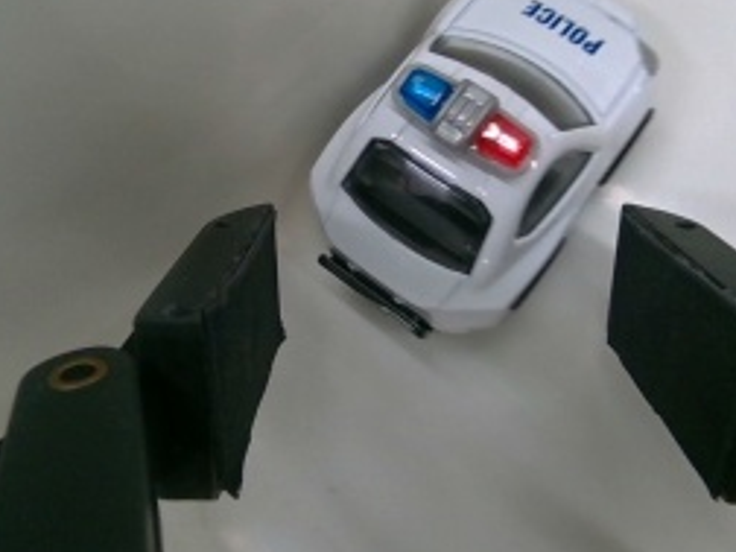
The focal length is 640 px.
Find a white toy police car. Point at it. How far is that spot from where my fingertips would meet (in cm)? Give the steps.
Where the fingertips would meet: at (440, 252), depth: about 11.2 cm
White toy police car: at (483, 165), depth: about 8.9 cm
Forward = object depth - fingertip depth = 8.9 - 11.2 = -2.3 cm
Right of the fingertips: about 0.4 cm
Down from the fingertips: about -1.4 cm
Total distance = sqrt(forward^2 + right^2 + down^2) = sqrt((-2.3)^2 + 0.4^2 + (-1.4)^2) = 2.7 cm
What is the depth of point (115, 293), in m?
0.103
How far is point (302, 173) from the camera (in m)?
0.124
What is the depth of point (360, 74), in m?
0.118
